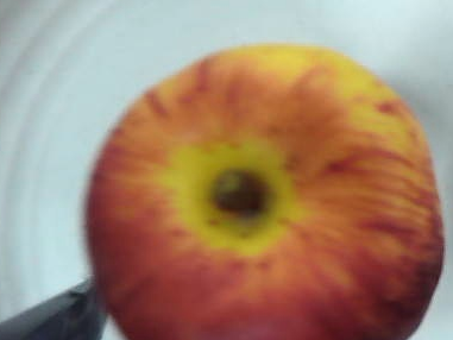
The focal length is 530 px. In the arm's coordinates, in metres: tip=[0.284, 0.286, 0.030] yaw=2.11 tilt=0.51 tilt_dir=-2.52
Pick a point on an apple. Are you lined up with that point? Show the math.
Apple: at (264, 221)
Spot straight below the gripper: (295, 290)
Gap right in the image ≈ -0.004 m
Gap up in the image ≈ 0.014 m
Image right, in the arm's axes = (cos(yaw), sin(yaw)) = (cos(2.11), sin(2.11)) = (-0.513, 0.858)
Image up, in the arm's axes = (-sin(yaw), cos(yaw)) = (-0.858, -0.513)
Move = gap right * image right + gap up * image up = -0.004 * (-0.513, 0.858) + 0.014 * (-0.858, -0.513) = (-0.010, -0.011) m
New position = tip + move = (0.284, 0.286) + (-0.010, -0.011) = (0.274, 0.275) m
Length of the move = sqrt((-0.010)^2 + (-0.011)^2) = 0.015 m
Lined up (within 0.02 m)? 0.015 < 0.02, so yes
